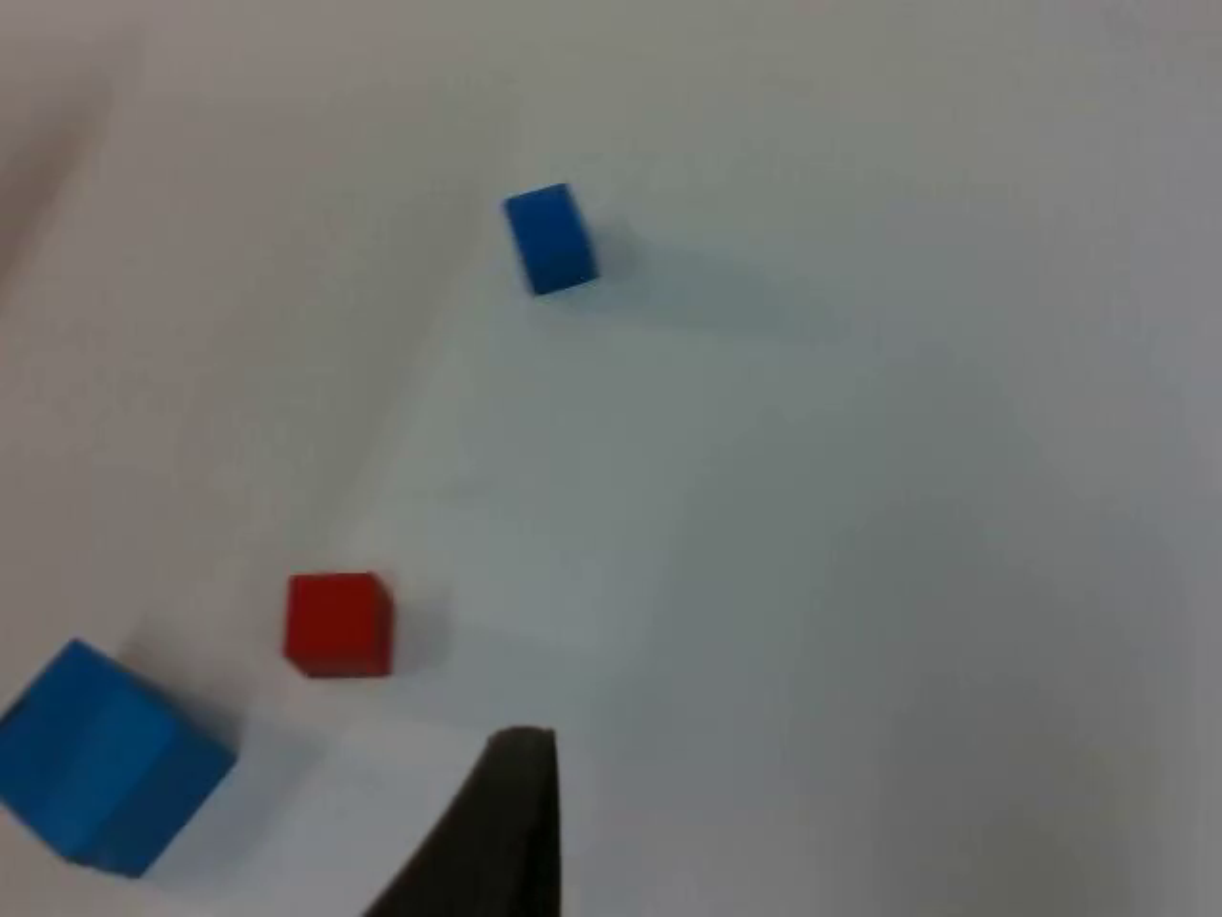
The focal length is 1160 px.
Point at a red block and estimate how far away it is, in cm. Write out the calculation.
Pixel: (340, 621)
Edges: (285, 624), (394, 624)
Span in pixels = 394 − 285 = 109 px
Actual span ≈ 3.7 cm
Distance = focal length × actual span / span in pixels = 1160 × 3.7 / 109 = 39.4 cm
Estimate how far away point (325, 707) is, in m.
0.40
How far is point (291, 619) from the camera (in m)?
0.38
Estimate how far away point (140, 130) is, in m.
0.52
